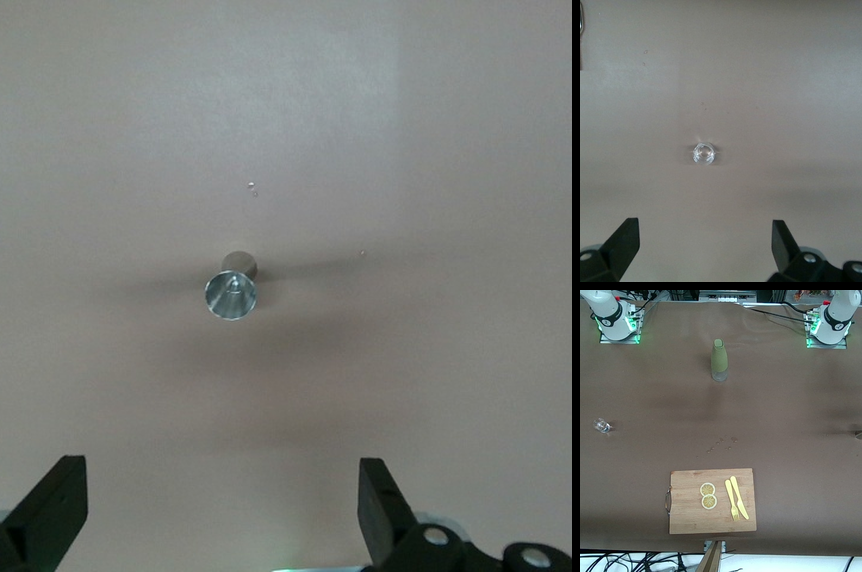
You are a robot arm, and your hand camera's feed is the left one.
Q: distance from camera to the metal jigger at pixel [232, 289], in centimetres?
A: 43.1 cm.
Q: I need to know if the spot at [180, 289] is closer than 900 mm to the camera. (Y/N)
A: Y.
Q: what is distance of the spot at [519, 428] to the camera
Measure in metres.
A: 0.599 m.
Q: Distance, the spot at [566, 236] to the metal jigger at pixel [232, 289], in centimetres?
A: 38.7 cm.
